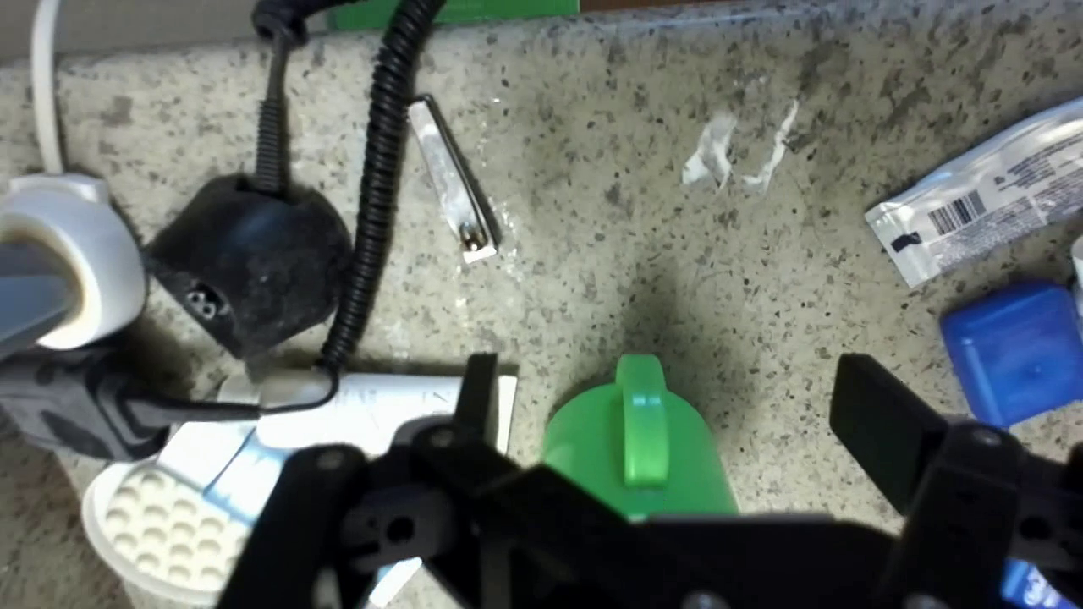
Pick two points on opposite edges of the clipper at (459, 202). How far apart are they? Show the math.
Actual size ~ 5.7 cm
Edges: (416, 101), (484, 258)
Size in pixels = sqrt((484 - 416)**2 + (258 - 101)**2) = 171 px
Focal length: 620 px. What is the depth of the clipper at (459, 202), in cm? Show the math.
Distance = focal length * actual size / size in pixels = 620 * 5.7 / 171 = 20.7 cm
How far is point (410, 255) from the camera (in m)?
0.234
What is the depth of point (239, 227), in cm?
20.4
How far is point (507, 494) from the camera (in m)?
0.092
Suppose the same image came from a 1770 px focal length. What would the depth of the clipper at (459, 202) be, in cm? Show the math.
Distance = focal length * actual size / size in pixels = 1770 * 5.7 / 171 = 59.0 cm
